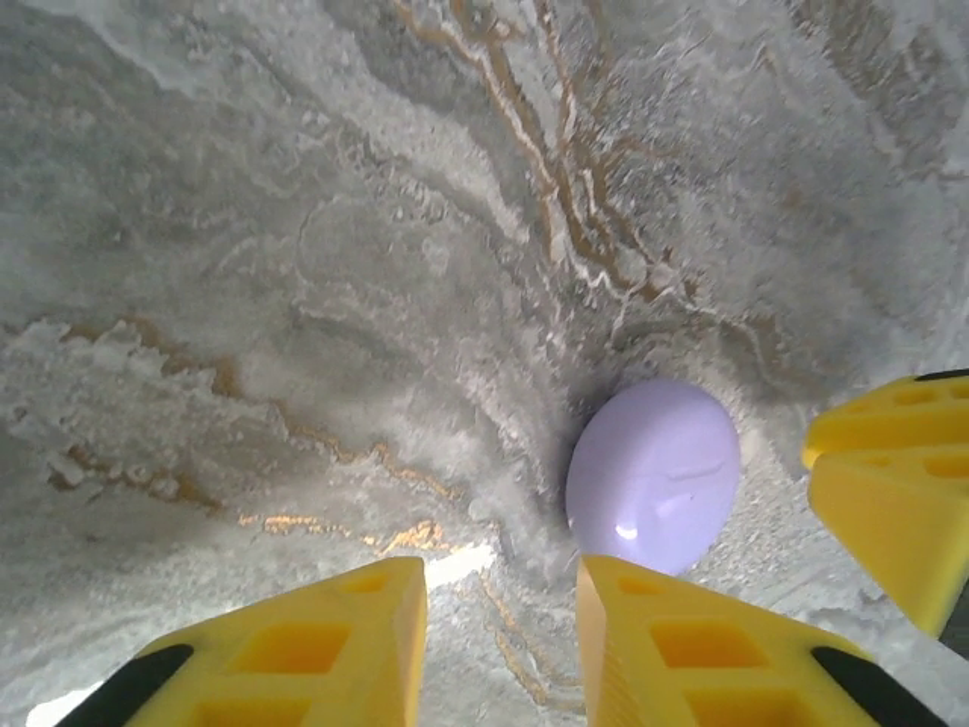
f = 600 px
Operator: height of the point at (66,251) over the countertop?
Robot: 0.0 cm
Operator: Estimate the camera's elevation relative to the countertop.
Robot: 10.6 cm
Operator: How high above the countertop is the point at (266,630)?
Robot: 4.5 cm
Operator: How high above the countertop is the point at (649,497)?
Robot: 2.2 cm
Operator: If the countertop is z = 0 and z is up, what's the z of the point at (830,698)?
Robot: 8.4 cm
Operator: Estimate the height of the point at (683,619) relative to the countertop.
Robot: 6.7 cm
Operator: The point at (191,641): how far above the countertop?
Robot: 4.3 cm
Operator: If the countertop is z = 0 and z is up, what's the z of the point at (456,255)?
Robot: 0.0 cm
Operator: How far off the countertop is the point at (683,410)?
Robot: 2.0 cm
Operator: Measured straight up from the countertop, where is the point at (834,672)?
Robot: 8.2 cm
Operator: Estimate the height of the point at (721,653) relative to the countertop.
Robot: 7.0 cm
